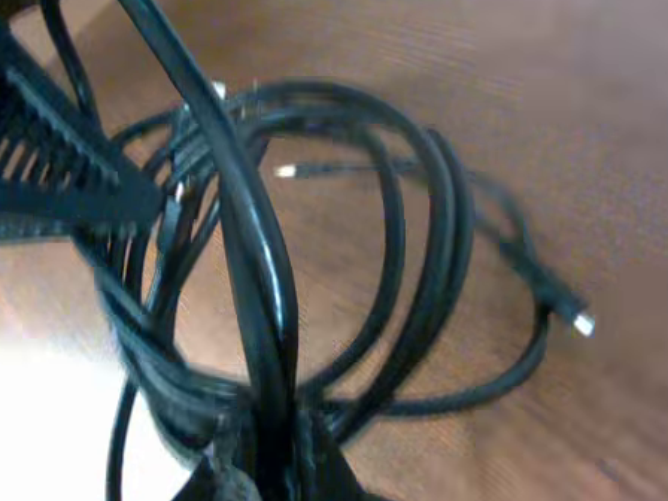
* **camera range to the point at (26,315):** 37.7 cm.
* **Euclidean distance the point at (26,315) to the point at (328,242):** 26.9 cm.
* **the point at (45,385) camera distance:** 32.8 cm.
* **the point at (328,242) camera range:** 30.5 cm.
